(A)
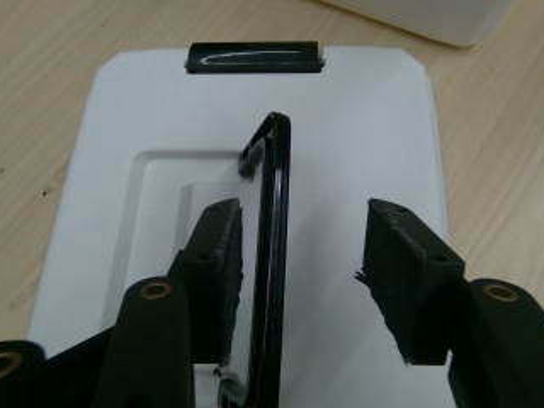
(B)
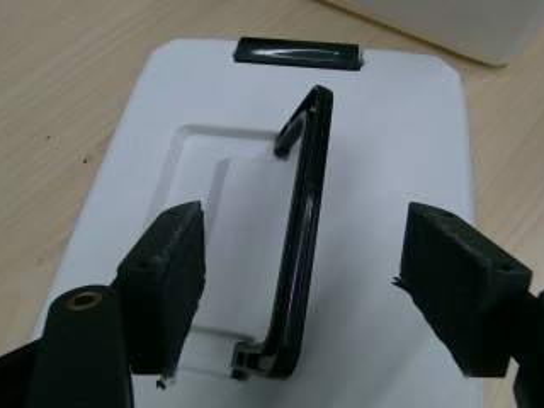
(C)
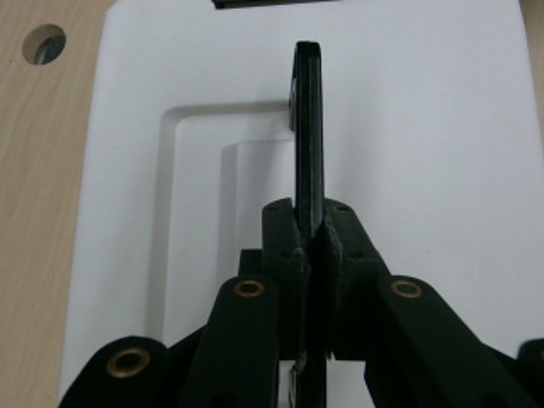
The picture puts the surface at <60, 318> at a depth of 12.5 in.
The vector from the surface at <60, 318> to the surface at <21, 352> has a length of 1.7 in.
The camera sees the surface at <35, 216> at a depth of 13.5 in.
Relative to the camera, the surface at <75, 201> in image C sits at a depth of 13.5 in.
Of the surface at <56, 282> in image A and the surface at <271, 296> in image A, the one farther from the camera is the surface at <56, 282> in image A.
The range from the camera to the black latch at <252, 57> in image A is 7.3 in.
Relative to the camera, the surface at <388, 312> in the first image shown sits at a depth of 3.5 in.
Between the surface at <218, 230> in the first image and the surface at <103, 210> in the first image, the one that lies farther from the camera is the surface at <103, 210> in the first image.
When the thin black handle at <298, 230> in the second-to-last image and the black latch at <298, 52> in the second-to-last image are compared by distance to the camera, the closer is the thin black handle.
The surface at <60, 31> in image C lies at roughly 15.9 in from the camera.
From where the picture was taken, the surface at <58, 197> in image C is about 13.6 in away.
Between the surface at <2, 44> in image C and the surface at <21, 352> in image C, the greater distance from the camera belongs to the surface at <2, 44> in image C.
